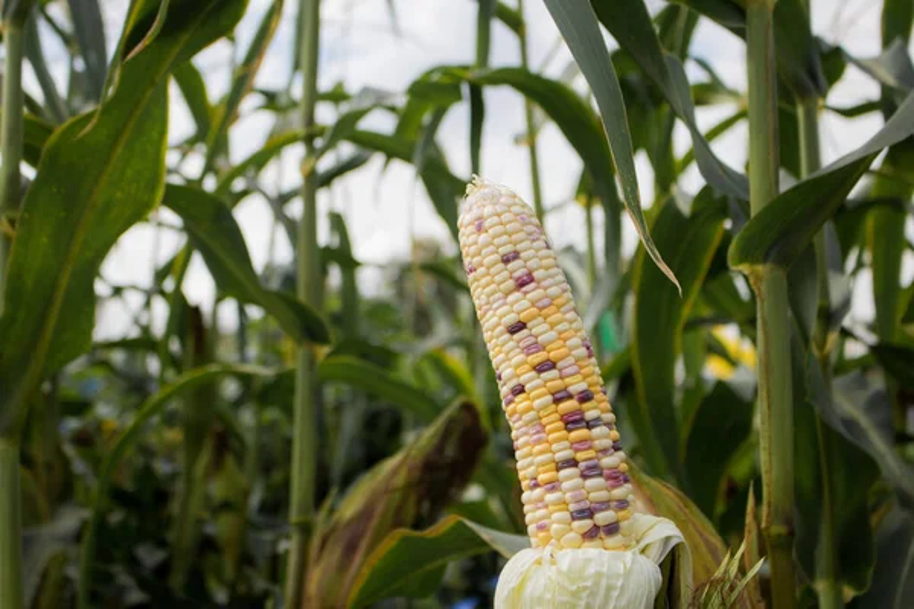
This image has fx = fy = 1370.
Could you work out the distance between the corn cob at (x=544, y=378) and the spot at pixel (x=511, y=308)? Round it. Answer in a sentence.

The straight-line distance between the corn cob at (x=544, y=378) and the spot at pixel (x=511, y=308) is 3 centimetres.

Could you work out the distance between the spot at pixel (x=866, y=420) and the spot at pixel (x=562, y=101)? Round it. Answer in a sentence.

The straight-line distance between the spot at pixel (x=866, y=420) and the spot at pixel (x=562, y=101) is 26 centimetres.

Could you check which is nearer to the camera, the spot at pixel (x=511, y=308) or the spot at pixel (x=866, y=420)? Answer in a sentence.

Of the spot at pixel (x=511, y=308) and the spot at pixel (x=866, y=420), the one in front from the camera's view is the spot at pixel (x=511, y=308).

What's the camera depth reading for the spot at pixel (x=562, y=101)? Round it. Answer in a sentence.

From the lens, the spot at pixel (x=562, y=101) is about 84 centimetres away.

